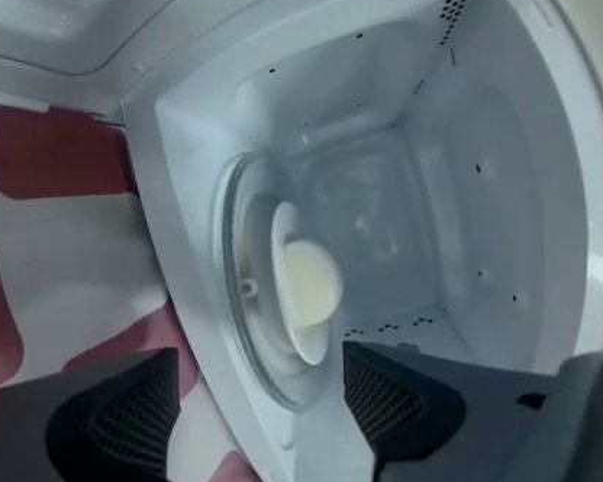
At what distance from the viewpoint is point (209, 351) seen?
10.6 centimetres

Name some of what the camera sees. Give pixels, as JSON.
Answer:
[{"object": "glass turntable", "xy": [239, 298]}]

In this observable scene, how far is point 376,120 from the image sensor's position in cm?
26.1

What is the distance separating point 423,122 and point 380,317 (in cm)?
27.2

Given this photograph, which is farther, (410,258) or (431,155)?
(410,258)

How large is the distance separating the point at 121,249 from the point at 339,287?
16.1cm

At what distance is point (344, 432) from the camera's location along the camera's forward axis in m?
0.167

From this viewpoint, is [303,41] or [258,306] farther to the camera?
[258,306]

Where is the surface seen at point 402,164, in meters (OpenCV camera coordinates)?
(0.144, -0.106, 0.294)

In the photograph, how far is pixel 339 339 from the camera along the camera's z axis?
30.9cm

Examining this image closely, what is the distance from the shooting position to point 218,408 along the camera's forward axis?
5.19 inches

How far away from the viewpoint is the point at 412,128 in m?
0.248

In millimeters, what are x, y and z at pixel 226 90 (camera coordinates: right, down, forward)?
(-40, -88, 105)

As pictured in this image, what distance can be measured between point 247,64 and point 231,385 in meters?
0.177

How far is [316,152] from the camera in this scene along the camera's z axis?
12.06 inches

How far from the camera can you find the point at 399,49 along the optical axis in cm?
12.2

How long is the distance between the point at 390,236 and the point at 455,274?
10.2 centimetres

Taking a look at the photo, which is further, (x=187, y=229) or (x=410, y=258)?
(x=410, y=258)
